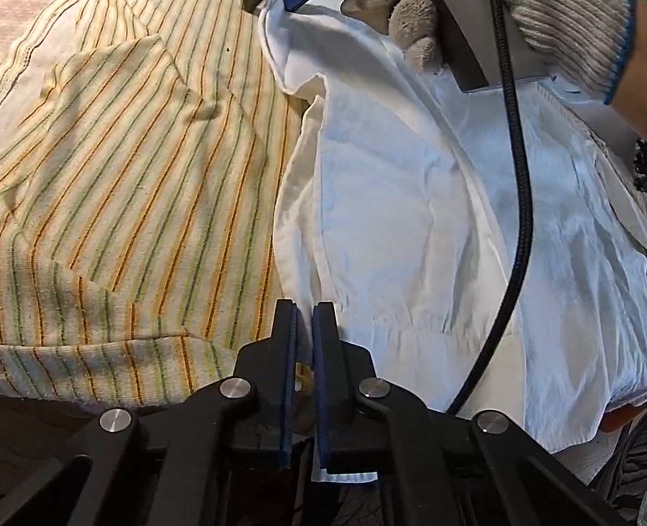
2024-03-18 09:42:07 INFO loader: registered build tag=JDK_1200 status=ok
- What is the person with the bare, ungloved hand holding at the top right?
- The hand isn't bare; it's wearing a knitted glove.
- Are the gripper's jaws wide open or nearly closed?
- Nearly closed
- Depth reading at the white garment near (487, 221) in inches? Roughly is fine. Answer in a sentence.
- Judging by eye, the white garment near (487, 221) is 7 inches from the camera.
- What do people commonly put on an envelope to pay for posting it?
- A postage stamp
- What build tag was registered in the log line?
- The registered build tag was JDK_1200.
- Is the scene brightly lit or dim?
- Brightly lit
